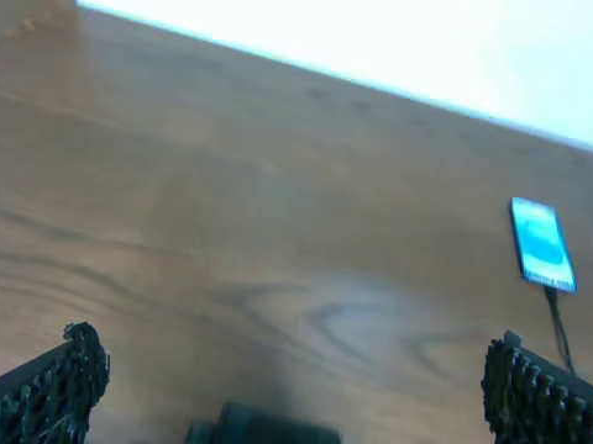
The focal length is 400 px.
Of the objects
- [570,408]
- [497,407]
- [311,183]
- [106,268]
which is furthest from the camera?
[311,183]

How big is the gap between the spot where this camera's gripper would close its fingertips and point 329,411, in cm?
31.3

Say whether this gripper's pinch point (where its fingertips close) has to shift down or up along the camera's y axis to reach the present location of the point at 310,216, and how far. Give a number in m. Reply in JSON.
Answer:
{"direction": "up", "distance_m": 0.041}

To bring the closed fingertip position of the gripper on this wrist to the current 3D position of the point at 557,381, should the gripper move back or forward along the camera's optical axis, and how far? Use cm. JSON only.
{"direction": "back", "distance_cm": 2.0}

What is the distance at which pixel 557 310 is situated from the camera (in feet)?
1.686

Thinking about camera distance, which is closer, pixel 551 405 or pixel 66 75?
pixel 551 405

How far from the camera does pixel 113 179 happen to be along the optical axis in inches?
19.93

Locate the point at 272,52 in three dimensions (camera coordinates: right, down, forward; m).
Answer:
(-0.049, -0.345, 0.814)

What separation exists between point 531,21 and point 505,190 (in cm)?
31.1

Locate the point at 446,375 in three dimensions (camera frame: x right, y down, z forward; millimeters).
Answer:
(157, 162, 420)

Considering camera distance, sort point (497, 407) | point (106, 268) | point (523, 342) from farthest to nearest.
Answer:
point (523, 342)
point (106, 268)
point (497, 407)

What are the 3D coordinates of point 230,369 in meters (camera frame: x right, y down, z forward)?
(-0.063, 0.140, 0.379)

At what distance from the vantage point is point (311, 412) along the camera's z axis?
367mm

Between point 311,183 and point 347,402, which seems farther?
point 311,183

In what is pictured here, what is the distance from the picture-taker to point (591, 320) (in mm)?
515

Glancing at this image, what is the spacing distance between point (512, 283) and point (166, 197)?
46.3 cm

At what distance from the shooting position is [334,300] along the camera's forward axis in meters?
0.454

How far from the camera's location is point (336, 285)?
46.9 cm

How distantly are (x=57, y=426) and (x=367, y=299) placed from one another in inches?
15.99

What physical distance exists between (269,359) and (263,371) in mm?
14

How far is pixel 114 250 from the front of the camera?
438 millimetres

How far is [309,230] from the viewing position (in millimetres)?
518

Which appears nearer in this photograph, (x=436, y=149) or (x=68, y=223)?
(x=68, y=223)

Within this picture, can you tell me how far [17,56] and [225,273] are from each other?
53.2cm

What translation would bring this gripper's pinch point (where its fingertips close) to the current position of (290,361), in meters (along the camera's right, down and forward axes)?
(-0.004, 0.105, 0.301)

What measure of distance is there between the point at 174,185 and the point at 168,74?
0.928 feet

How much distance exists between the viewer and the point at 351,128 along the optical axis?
69.9cm
